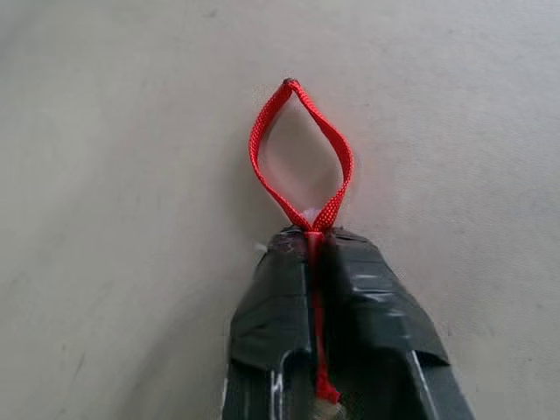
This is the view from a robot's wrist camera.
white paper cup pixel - Not in the image.
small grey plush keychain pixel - Not in view.
